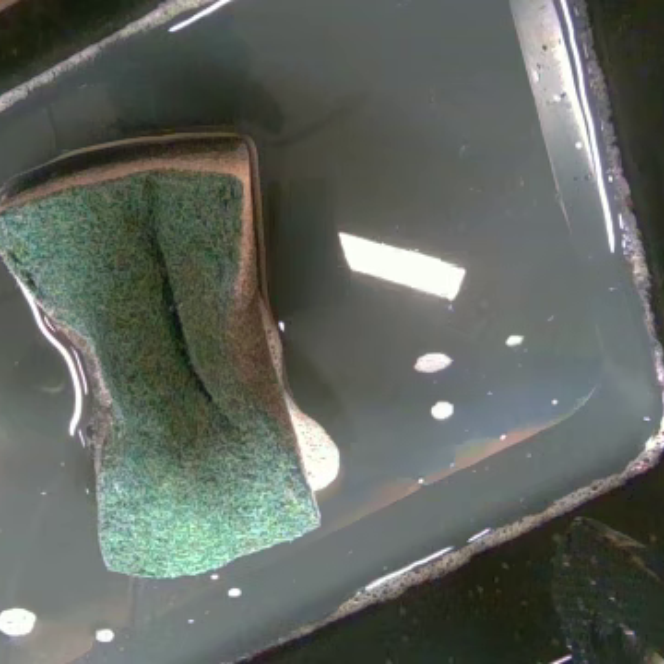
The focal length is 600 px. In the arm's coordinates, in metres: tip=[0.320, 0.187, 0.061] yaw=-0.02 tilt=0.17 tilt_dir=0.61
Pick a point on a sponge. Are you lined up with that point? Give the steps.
Sponge: at (172, 351)
Where the gripper would land: (241, 445)
Error right in the image: about -0.013 m
Error up in the image: about 0.020 m
Image right, in the arm's axes = (cos(yaw), sin(yaw)) = (cos(-0.02), sin(-0.02)) = (1.000, -0.020)
Image up, in the arm's axes = (-sin(yaw), cos(yaw)) = (0.020, 1.000)
Move = error right * image right + error up * image up = -0.013 * (1.000, -0.020) + 0.020 * (0.020, 1.000) = (-0.013, 0.020) m
Target = tip + move = (0.320, 0.187) + (-0.013, 0.020) = (0.307, 0.207) m
Distance to move = sqrt((-0.013)^2 + 0.020^2) = 0.024 m
Lined up (within 0.02 m)? 0.024 >= 0.02, so no
